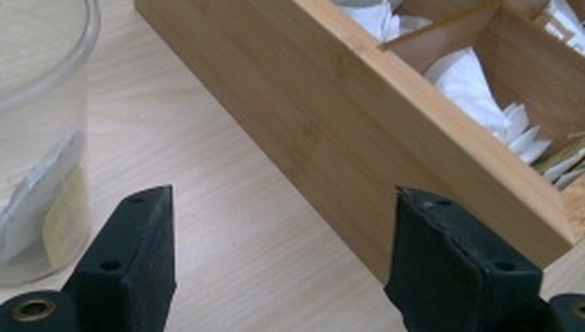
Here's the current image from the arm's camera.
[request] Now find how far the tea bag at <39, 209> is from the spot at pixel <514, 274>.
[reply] 12.4 centimetres
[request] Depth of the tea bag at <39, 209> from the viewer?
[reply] 13.6 centimetres
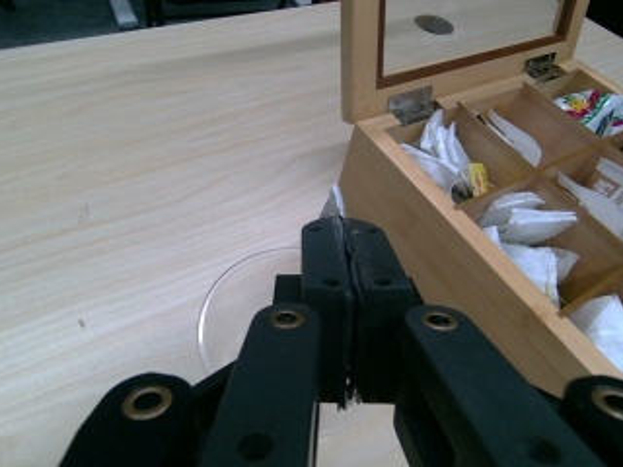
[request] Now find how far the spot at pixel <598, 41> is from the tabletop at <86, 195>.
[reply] 63.8 centimetres
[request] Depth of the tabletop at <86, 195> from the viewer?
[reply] 29.2 centimetres
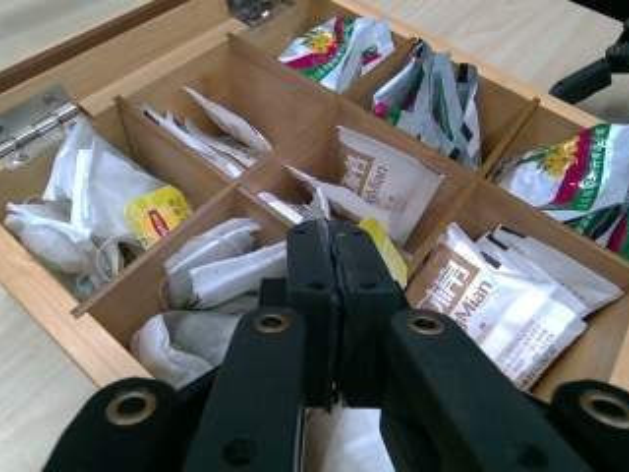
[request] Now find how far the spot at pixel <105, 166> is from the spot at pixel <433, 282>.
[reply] 13.9 centimetres
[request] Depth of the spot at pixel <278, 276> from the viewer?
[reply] 15.3 centimetres
